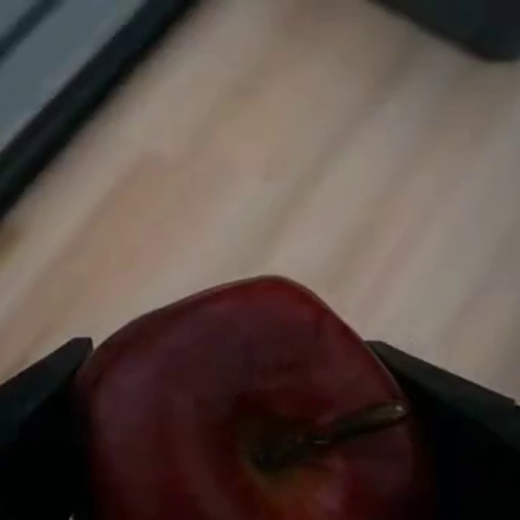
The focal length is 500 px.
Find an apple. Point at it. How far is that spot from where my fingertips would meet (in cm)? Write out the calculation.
Where the fingertips would meet: at (238, 368), depth ≈ 11.0 cm
Apple: at (256, 453), depth ≈ 7.3 cm
Ahead = object depth - fingertip depth = 7.3 - 11.0 = -3.7 cm
Right of the fingertips ≈ -0.1 cm
Down from the fingertips ≈ 0.6 cm
Distance = √(ahead² + right² + down²) = √((-3.7)² + (-0.1)² + 0.6²) = 3.7 cm
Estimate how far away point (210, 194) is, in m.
0.26
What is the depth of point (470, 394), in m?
0.08
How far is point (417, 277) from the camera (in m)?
0.23
